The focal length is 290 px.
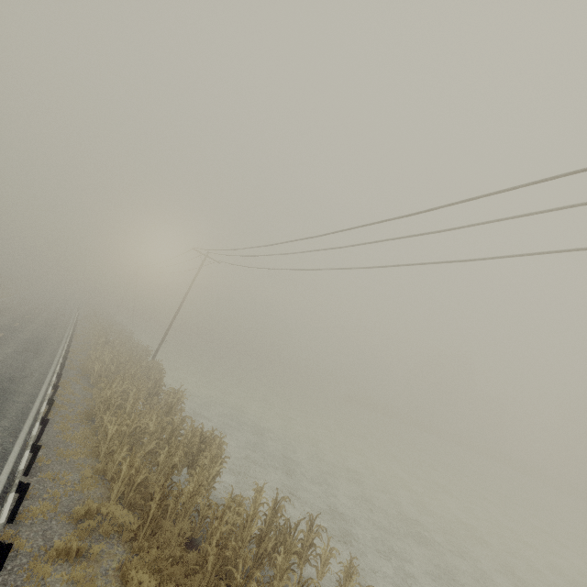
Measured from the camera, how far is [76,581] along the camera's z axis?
20.9 ft

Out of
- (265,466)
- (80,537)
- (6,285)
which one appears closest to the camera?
(80,537)

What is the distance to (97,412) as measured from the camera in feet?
44.5

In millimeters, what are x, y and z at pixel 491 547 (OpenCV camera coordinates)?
(11175, 14338, 16594)

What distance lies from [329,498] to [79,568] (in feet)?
39.0

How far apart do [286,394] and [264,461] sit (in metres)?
29.0

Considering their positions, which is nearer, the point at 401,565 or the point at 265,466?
the point at 401,565

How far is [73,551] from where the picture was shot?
6738mm

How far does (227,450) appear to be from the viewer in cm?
1658

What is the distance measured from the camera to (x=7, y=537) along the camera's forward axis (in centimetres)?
669

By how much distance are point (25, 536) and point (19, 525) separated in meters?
0.41

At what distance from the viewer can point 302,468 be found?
59.1ft

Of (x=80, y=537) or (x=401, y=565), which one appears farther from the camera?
(x=401, y=565)

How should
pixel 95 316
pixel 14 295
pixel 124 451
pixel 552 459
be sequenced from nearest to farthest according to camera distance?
pixel 124 451 → pixel 95 316 → pixel 14 295 → pixel 552 459

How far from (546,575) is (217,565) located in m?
19.2

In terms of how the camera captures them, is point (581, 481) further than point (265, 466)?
Yes

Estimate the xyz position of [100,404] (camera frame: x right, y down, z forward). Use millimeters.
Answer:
(-9497, 5437, 14438)

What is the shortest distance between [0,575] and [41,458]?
14.5ft

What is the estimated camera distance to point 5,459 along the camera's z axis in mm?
9008
